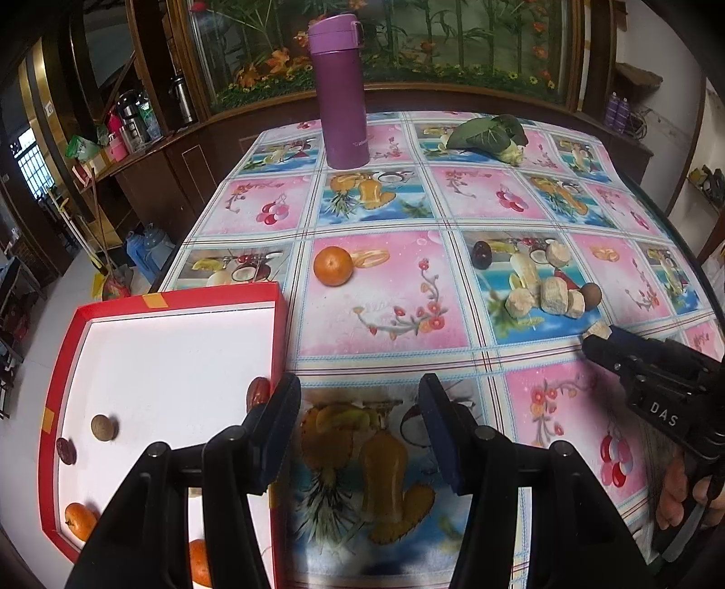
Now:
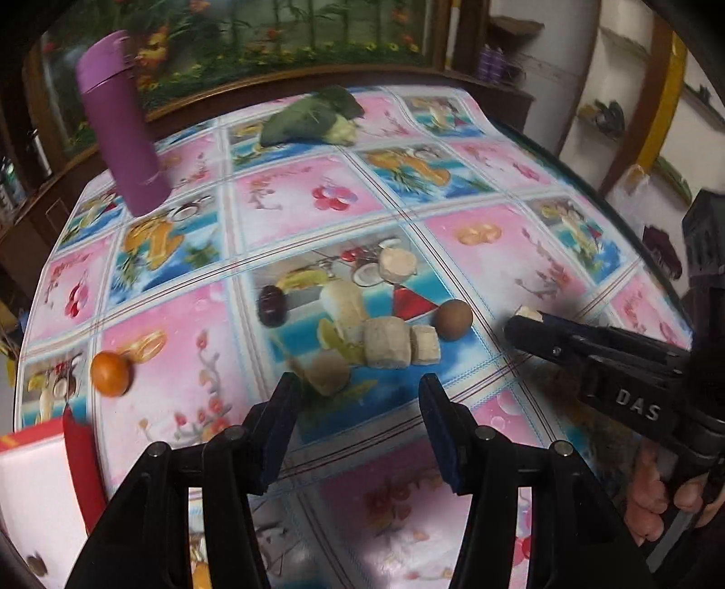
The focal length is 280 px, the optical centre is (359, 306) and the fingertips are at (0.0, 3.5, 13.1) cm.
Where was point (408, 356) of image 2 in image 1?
[566, 308]
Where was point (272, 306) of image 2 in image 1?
[486, 253]
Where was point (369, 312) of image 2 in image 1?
[541, 278]
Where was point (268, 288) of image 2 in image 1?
[482, 242]
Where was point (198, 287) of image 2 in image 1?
[418, 230]
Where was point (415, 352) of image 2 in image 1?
[570, 305]
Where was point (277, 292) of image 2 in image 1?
[488, 247]
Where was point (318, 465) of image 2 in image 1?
[504, 360]
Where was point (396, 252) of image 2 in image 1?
[560, 246]
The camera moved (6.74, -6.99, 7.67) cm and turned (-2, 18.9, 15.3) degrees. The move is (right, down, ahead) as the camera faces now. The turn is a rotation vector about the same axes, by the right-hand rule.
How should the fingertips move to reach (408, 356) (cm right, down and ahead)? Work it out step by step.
Same point in image 1: (566, 308)
Lens distortion: too large to triangulate
Depth by eye ≈ 14.4 cm
Right of the camera = (x - centre x) × depth / focal length = (408 - 359) × 14.4 / 280 = 2.5 cm
Down from the camera = (y - centre y) × depth / focal length = (356 - 306) × 14.4 / 280 = 2.6 cm
From the fingertips = (right, down, depth) - fingertips = (2.5, 2.6, 14.4) - (0.0, 3.5, 13.1) = (2.5, -0.9, 1.3) cm
If I closed now, would that point be between the fingertips? maybe
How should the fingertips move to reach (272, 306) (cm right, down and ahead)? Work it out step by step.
Same point in image 1: (486, 253)
Lens distortion: too large to triangulate
Depth by eye ≈ 16.0 cm
Right of the camera ≈ -5.2 cm
Down from the camera ≈ 0.0 cm
From the fingertips = (right, down, depth) - fingertips = (-5.2, 0.0, 16.0) - (0.0, 3.5, 13.1) = (-5.2, -3.5, 2.9) cm
If I closed now, would that point be between the fingertips? no
